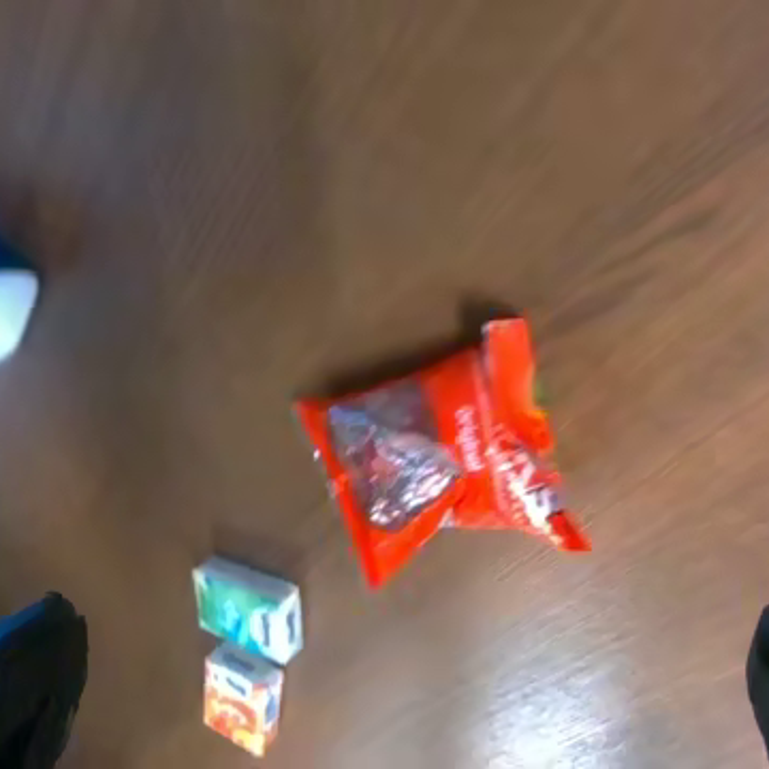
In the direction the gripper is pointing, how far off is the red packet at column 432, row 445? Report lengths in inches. Approx. 9.0 inches
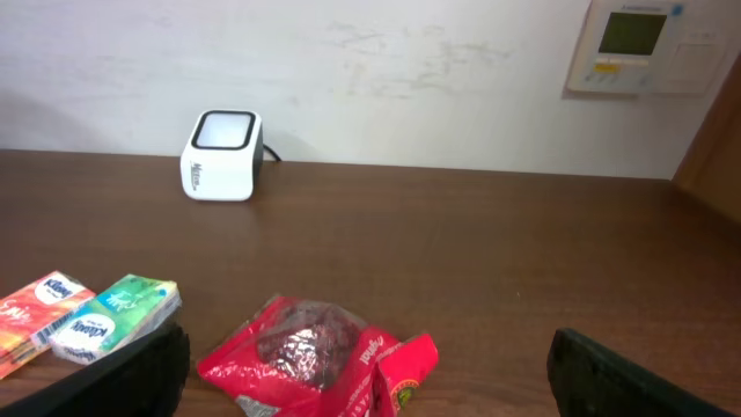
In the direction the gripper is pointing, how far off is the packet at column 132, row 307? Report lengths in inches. Approx. 6.2 inches
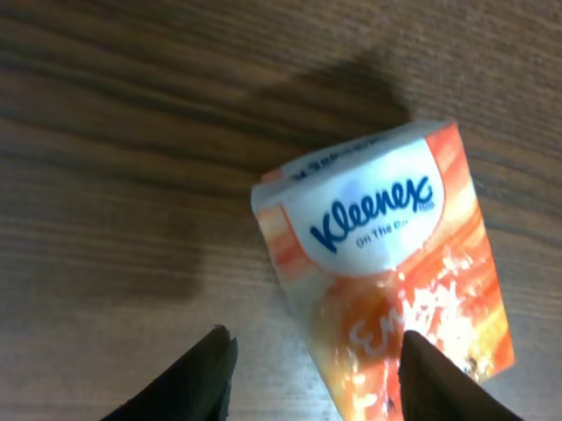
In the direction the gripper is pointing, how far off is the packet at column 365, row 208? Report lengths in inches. Approx. 0.2 inches
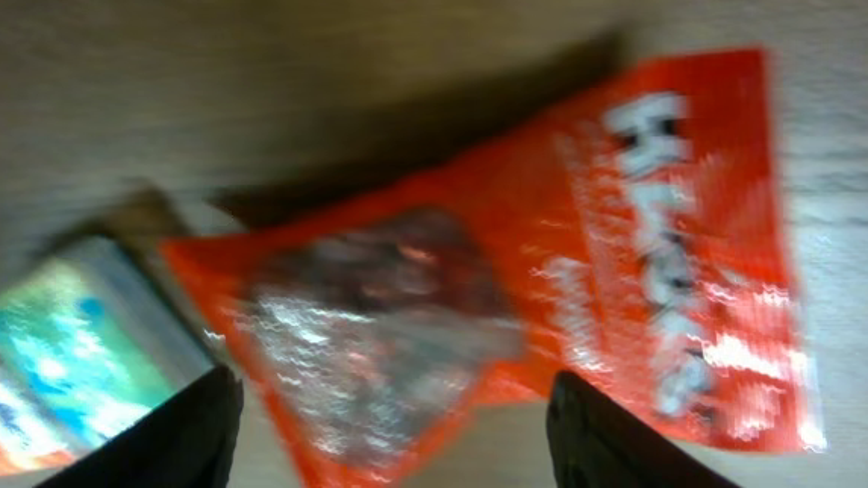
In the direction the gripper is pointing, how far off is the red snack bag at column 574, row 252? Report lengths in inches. Approx. 1.3 inches
